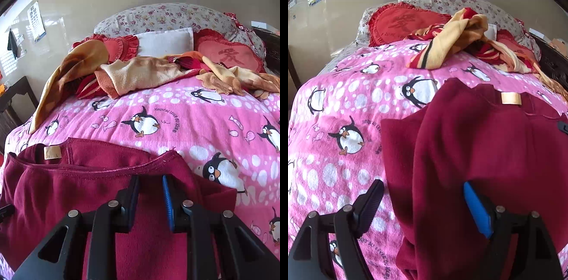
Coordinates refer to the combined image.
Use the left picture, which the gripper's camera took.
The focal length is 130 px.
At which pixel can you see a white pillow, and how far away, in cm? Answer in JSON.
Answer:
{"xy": [165, 41], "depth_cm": 48.6}

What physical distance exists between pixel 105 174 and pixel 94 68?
243mm

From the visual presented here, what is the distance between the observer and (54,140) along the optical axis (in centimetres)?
19.4

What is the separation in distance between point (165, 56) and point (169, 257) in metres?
0.43

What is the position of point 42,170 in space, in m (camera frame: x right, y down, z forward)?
(-0.128, 0.037, 0.134)

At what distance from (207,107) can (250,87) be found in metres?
0.23

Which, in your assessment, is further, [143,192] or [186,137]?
[186,137]

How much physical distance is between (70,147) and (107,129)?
0.06 metres

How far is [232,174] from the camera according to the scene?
0.10m

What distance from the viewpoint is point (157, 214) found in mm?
95

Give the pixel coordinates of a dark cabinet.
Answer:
(5, 101)

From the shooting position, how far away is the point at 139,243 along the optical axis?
8.3 cm

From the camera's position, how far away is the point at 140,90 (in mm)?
238

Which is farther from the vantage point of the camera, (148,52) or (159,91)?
(148,52)

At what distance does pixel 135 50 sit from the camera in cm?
50.4

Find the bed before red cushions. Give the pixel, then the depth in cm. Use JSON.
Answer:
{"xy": [229, 54], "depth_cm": 43.3}

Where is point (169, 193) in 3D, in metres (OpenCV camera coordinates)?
(0.021, 0.038, 0.086)

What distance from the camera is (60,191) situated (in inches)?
4.74

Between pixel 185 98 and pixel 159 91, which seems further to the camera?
pixel 159 91

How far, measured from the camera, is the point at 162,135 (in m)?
0.14
